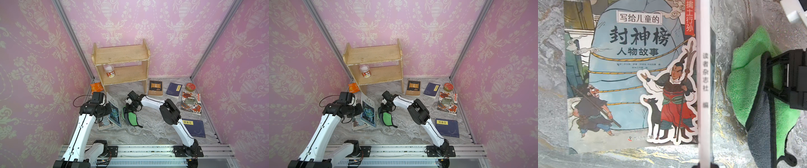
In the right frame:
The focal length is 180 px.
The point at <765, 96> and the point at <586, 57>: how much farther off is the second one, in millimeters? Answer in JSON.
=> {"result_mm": 41}
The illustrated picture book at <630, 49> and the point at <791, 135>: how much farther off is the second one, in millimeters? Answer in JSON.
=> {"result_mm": 39}
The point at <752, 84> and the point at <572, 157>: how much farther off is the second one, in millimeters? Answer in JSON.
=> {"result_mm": 47}
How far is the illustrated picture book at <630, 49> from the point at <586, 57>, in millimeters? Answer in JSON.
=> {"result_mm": 56}
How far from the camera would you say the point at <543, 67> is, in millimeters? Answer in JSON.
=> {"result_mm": 257}
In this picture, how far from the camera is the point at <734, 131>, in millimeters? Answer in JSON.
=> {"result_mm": 288}
